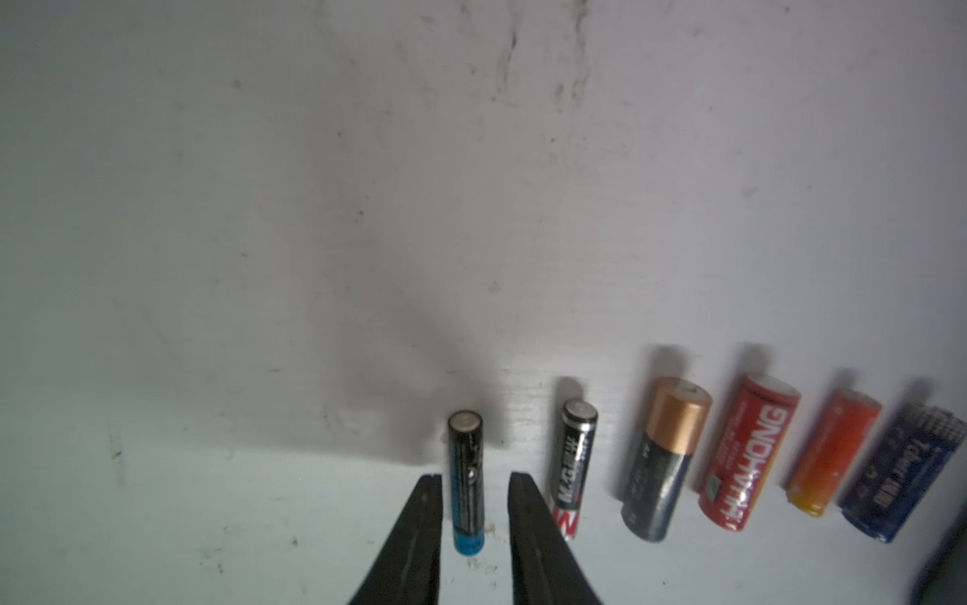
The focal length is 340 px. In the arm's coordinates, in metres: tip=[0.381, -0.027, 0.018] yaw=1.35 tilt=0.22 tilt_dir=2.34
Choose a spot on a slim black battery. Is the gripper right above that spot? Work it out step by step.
Slim black battery: at (465, 471)
Where the gripper would land: (479, 488)
Offset right in the image ~ -0.004 m
Offset up in the image ~ 0.006 m
Image right, in the arm's axes = (cos(yaw), sin(yaw)) = (cos(1.35), sin(1.35)) = (0.219, 0.976)
Image up, in the arm's axes = (-sin(yaw), cos(yaw)) = (-0.976, 0.219)
Move = offset right * image right + offset up * image up = -0.004 * (0.219, 0.976) + 0.006 * (-0.976, 0.219) = (-0.007, -0.003) m
New position = tip + move = (0.381, -0.027) + (-0.007, -0.003) = (0.374, -0.030) m
Length of the move = sqrt((-0.007)**2 + (-0.003)**2) = 0.008 m
Lined up (within 0.02 m)? 0.008 < 0.02, so yes
